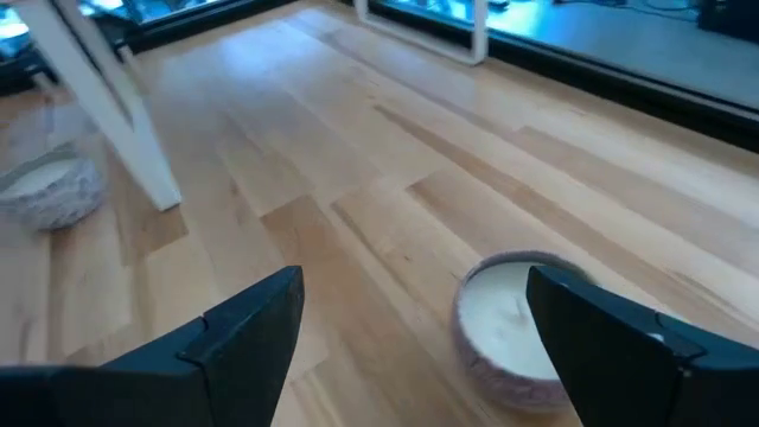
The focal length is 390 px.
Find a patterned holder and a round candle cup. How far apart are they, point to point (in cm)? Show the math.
Patterned holder: pixel (53, 206), depth ≈ 26.8 cm
Round candle cup: pixel (496, 338), depth ≈ 14.8 cm
Offset across the image ≈ 28.2 cm
Depth offset = 26.8 - 14.8 = 12.0 cm
Straight-line distance = sqrt(offset across the image^2 + depth offset^2) = sqrt(28.2^2 + 12.0^2) = 30.6 cm
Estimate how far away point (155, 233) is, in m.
0.268
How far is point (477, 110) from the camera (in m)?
0.321
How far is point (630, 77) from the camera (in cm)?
29.2
